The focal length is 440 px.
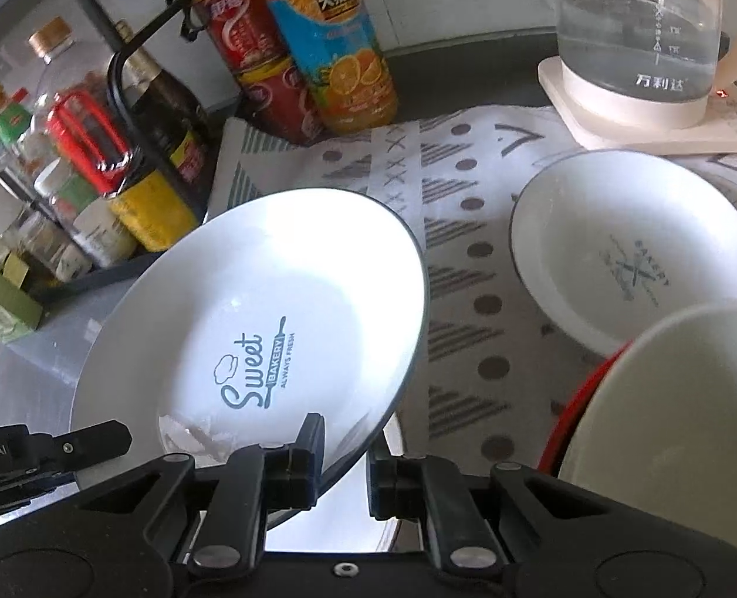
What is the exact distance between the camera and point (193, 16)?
1.111ft

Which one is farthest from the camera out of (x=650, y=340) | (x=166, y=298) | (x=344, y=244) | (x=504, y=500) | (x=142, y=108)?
(x=142, y=108)

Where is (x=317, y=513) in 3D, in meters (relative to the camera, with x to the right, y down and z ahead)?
(-0.028, 0.120, 0.223)

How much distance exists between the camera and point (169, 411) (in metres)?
0.201

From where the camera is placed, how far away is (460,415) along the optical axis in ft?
0.781

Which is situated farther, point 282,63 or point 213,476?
point 282,63

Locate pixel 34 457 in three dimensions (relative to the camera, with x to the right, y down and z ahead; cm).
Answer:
(-13.0, 6.0, 12.5)

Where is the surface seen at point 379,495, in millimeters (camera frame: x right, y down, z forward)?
(3, 44, 92)

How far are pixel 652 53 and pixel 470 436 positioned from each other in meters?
0.300

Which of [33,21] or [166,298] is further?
[33,21]

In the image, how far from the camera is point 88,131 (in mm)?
284

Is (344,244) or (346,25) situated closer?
(344,244)

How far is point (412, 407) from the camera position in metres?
0.249

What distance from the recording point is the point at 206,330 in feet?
0.722

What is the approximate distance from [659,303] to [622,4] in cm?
21.3

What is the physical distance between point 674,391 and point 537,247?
0.146 meters

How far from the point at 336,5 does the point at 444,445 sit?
347 millimetres

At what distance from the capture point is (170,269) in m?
0.226

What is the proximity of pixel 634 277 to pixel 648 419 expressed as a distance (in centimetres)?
14.7

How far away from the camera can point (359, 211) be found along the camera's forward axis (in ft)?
0.628

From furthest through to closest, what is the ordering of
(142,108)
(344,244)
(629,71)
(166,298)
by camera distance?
(142,108) > (629,71) > (166,298) > (344,244)

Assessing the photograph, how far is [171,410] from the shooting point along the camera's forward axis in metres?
0.201

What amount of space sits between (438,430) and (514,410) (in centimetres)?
4.5
